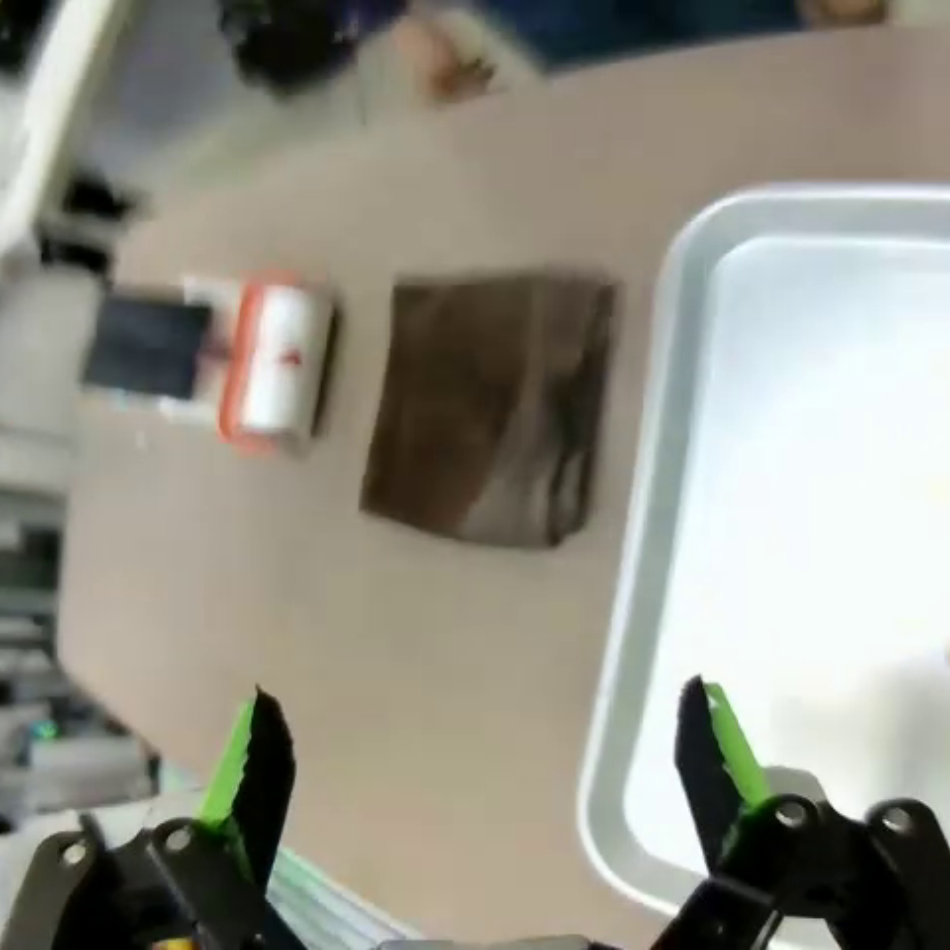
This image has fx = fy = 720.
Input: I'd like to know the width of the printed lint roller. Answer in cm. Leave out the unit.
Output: 6.9
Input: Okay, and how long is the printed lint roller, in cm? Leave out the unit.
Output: 12.8
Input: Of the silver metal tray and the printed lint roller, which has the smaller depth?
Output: silver metal tray
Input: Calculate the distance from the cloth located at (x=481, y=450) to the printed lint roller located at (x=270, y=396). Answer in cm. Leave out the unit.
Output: 17.1
